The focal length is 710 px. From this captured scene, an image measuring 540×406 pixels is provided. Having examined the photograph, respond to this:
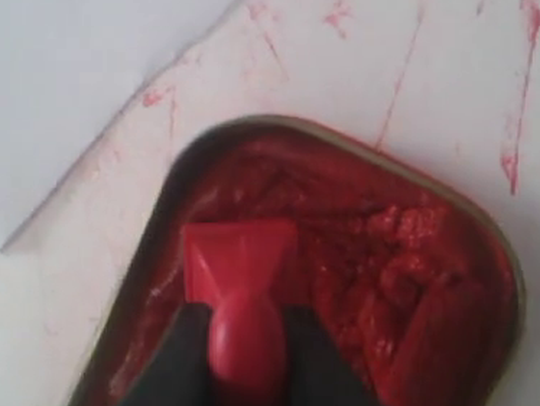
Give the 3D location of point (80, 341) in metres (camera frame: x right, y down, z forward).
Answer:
(-0.050, 0.037, 0.187)

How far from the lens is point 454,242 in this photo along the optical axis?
15.7 cm

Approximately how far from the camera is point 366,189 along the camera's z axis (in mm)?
160

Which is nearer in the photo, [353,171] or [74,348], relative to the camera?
[353,171]

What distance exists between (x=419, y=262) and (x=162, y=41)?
8.1 centimetres

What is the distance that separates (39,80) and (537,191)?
12.4 cm

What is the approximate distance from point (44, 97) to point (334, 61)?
0.074m

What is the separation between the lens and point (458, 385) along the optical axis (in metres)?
0.160

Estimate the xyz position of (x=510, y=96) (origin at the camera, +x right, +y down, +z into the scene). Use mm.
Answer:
(54, -24, 163)

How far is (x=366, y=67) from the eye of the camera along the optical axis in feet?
0.549

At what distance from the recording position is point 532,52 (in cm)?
16.1

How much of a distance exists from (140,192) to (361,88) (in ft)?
0.199

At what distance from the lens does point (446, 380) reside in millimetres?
161

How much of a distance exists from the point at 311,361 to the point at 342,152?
0.234ft

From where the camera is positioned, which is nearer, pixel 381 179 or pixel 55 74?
pixel 381 179

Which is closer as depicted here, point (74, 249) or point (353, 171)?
point (353, 171)

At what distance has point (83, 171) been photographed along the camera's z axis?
0.182m

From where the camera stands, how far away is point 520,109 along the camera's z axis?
163mm

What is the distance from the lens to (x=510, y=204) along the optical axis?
166 mm

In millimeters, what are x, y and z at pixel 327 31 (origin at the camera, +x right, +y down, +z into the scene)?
(13, -40, 168)

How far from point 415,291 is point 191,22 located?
0.271 ft
